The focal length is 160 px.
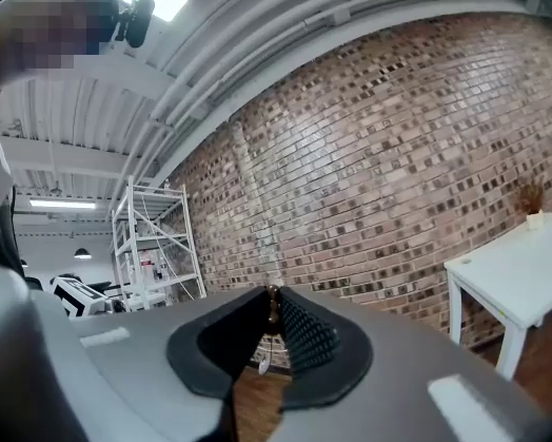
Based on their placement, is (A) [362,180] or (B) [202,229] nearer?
(A) [362,180]

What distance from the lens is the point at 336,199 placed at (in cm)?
88.6

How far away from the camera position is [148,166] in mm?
1817

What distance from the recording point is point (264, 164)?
1.122 m

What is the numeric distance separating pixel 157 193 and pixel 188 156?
23.56 inches

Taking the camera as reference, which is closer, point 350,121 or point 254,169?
point 350,121

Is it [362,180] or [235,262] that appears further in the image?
[235,262]

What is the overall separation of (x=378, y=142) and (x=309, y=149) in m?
0.423

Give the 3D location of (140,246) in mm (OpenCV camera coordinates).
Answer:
(-1315, 265, 1269)

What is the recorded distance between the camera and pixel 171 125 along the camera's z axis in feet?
4.452

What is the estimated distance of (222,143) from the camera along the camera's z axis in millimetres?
1352

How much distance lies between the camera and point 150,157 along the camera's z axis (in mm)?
1706

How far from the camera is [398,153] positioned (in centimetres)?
69.9

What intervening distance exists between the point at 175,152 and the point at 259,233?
5.809ft

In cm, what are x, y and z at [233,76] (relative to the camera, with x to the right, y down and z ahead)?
(-47.2, -159.0, 133.4)

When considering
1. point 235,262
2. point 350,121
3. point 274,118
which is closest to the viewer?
point 350,121

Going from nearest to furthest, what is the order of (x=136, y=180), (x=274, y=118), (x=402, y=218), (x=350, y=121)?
(x=402, y=218) < (x=350, y=121) < (x=274, y=118) < (x=136, y=180)

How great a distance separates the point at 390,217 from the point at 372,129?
0.517 metres

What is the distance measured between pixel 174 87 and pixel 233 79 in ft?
2.413

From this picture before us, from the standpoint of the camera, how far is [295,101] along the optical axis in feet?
3.220

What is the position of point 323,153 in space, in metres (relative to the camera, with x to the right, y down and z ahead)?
(0.298, -0.415, 0.910)

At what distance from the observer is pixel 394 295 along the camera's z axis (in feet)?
2.397

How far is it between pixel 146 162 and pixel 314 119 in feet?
7.328
